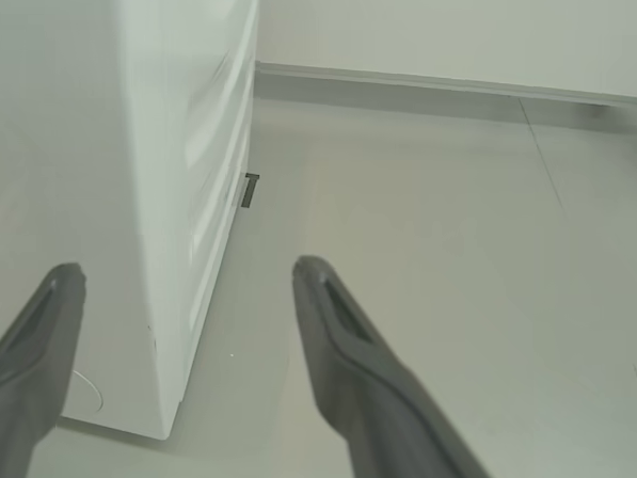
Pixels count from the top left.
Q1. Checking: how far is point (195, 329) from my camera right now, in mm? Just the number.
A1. 490

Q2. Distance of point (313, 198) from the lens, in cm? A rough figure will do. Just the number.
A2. 74

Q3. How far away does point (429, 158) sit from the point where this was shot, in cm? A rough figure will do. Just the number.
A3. 84

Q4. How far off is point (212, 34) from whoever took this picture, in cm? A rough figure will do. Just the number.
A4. 35

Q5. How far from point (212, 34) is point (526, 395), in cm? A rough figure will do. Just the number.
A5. 45

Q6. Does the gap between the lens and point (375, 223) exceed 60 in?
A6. No

